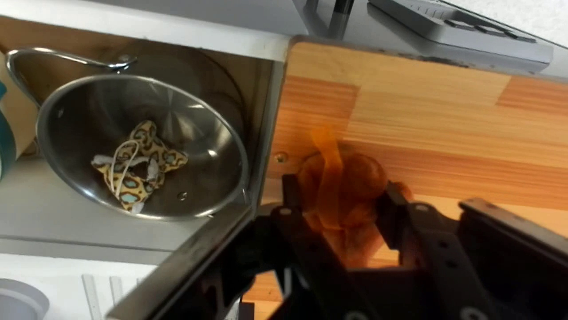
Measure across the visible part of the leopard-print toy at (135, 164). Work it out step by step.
True size ≈ 5.1 cm
Endpoints: (109, 191), (161, 139)
Apparent size = √((161 - 109)² + (191 - 139)²) = 74 px
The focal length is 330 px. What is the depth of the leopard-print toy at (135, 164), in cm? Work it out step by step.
Depth = focal length · true size / apparent size = 330 · 5.1 / 74 = 22.7 cm
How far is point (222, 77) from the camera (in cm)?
22.4
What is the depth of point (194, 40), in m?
0.153
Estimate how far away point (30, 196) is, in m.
0.244
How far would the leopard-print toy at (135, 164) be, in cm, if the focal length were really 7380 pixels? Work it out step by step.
Depth = focal length · true size / apparent size = 7380 · 5.1 / 74 = 508.6 cm
